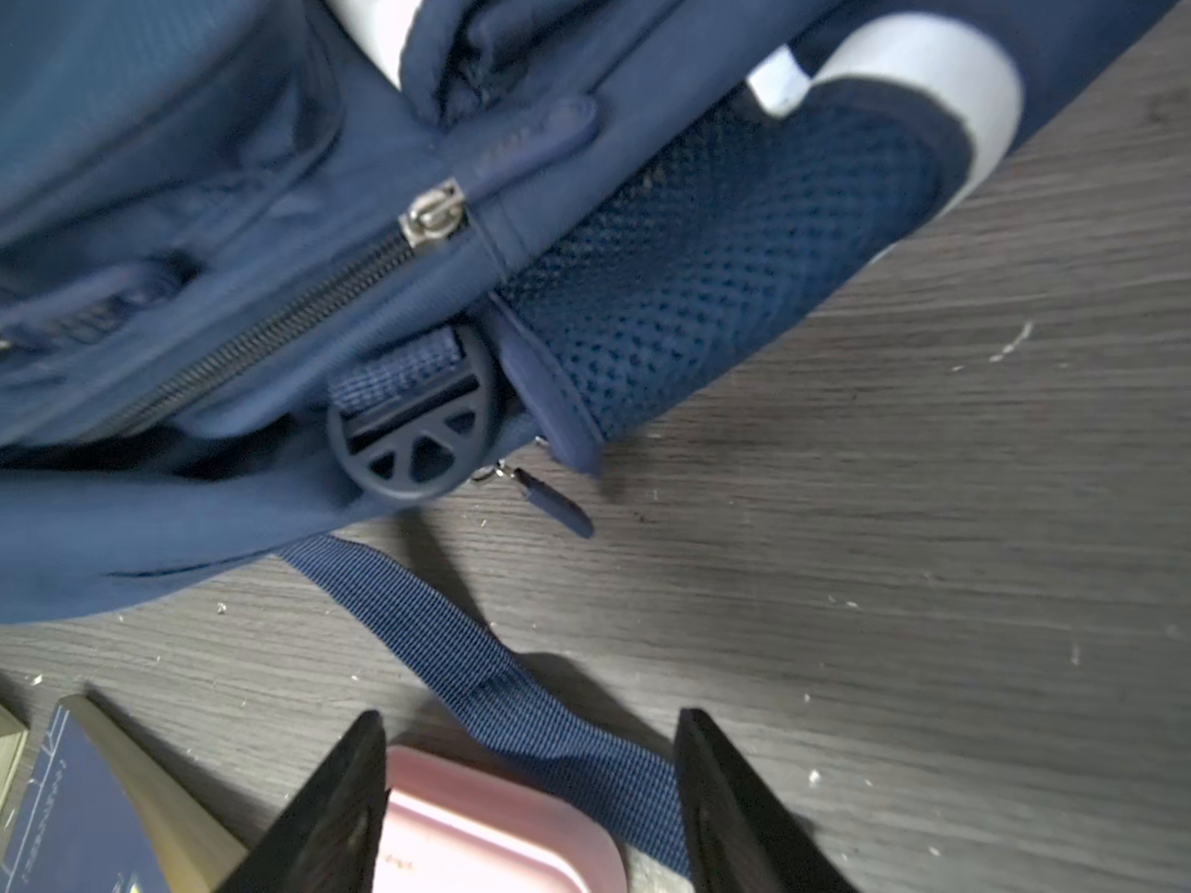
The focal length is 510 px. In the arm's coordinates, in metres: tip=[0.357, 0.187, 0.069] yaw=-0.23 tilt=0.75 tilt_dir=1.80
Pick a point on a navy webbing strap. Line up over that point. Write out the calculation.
Navy webbing strap: at (593, 769)
Where the gripper would land: (622, 670)
Error right in the picture ≈ -0.009 m
Error up in the picture ≈ -0.025 m
Picture right, in the arm's axes = (cos(yaw), sin(yaw)) = (cos(-0.23), sin(-0.23)) = (0.974, -0.228)
Picture up, in the arm's axes = (-sin(yaw), cos(yaw)) = (0.228, 0.974)
Move = error right * picture right + error up * picture up = -0.009 * (0.974, -0.228) + (-0.025) * (0.228, 0.974) = (-0.014, -0.022) m
Goal = tip + move = (0.357, 0.187) + (-0.014, -0.022) = (0.343, 0.165) m
Length of the move = sqrt((-0.014)^2 + (-0.022)^2) = 0.026 m
Lined up already (within 0.02 m)? 0.026 >= 0.02, so no
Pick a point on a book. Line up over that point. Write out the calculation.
Book: at (112, 831)
Where the gripper would land: (622, 670)
Error right in the picture ≈ -0.190 m
Error up in the picture ≈ -0.065 m
Picture right, in the arm's axes = (cos(yaw), sin(yaw)) = (cos(-0.23), sin(-0.23)) = (0.974, -0.228)
Picture up, in the arm's axes = (-sin(yaw), cos(yaw)) = (0.228, 0.974)
Move = error right * picture right + error up * picture up = -0.190 * (0.974, -0.228) + (-0.065) * (0.228, 0.974) = (-0.200, -0.020) m
Goal = tip + move = (0.357, 0.187) + (-0.200, -0.020) = (0.157, 0.167) m
Length of the move = sqrt((-0.200)^2 + (-0.020)^2) = 0.201 m
Lined up already (within 0.02 m)? 0.201 >= 0.02, so no
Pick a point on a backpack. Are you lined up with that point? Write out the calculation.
Backpack: at (232, 287)
Where the gripper would land: (622, 670)
Error right in the picture ≈ -0.046 m
Error up in the picture ≈ 0.075 m
Picture right, in the arm's axes = (cos(yaw), sin(yaw)) = (cos(-0.23), sin(-0.23)) = (0.974, -0.228)
Picture up, in the arm's axes = (-sin(yaw), cos(yaw)) = (0.228, 0.974)
Move = error right * picture right + error up * picture up = -0.046 * (0.974, -0.228) + 0.075 * (0.228, 0.974) = (-0.028, 0.084) m
Goal = tip + move = (0.357, 0.187) + (-0.028, 0.084) = (0.329, 0.271) m
Length of the move = sqrt((-0.028)^2 + 0.084^2) = 0.089 m
Lined up (within 0.02 m)? 0.089 >= 0.02, so no
